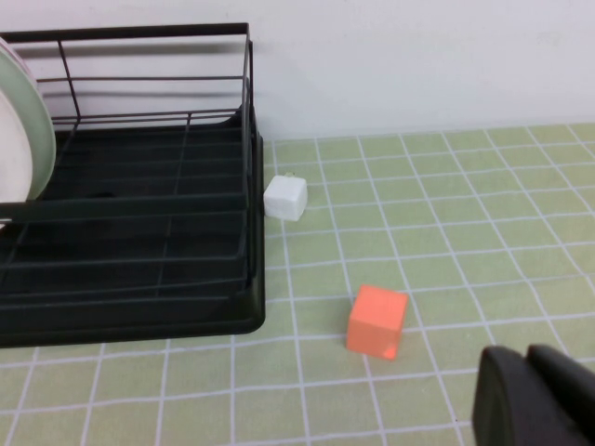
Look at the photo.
Determine the distance from the point located at (446, 232) to pixel (156, 123). (Unit: cm)
35.3 cm

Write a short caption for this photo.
A black rack holding a plate stands beside two small blocks on a green surface with a grid of pale lines.

The point located at (446, 232) is how far from the camera? (Unit: cm)
It's roughly 52.7 cm from the lens.

Is pixel (464, 389) more remote from the camera than pixel (156, 123)? Return a boolean.
False

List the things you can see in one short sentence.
There is a black rack, a pale plate, a white block, an orange block, a green gridded surface, and part of a dark gripper.

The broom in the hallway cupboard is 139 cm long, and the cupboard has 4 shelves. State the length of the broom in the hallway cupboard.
The broom is 139 cm long.

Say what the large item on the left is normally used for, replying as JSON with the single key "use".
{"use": "holding dishes such as plates"}

How much distance separates the camera from pixel (577, 378)? (Unit: cm)
9.9 cm from the camera.

